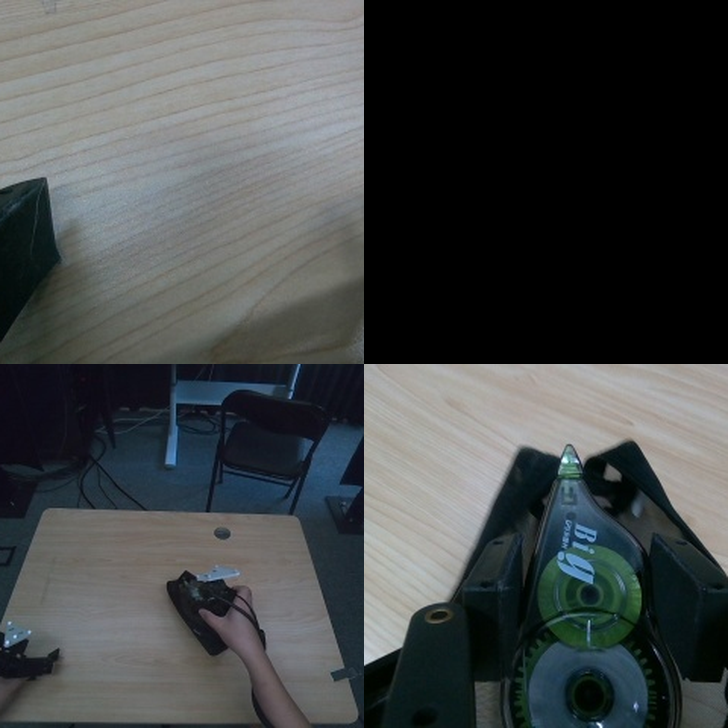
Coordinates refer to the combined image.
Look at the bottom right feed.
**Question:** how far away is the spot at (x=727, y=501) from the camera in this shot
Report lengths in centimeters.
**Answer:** The spot at (x=727, y=501) sits about 22.1 cm away.

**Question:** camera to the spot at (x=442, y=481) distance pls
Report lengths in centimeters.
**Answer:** Somewhere near 23.6 cm.

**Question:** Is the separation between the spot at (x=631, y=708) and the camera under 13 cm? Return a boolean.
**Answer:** true

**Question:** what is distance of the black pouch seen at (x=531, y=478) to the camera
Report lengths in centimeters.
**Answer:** 14.7 cm from the camera.

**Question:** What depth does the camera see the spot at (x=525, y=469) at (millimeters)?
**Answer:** I'd say 157 mm.

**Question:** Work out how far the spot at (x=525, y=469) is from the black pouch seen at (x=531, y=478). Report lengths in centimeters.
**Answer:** My estimate is 1.2 cm.

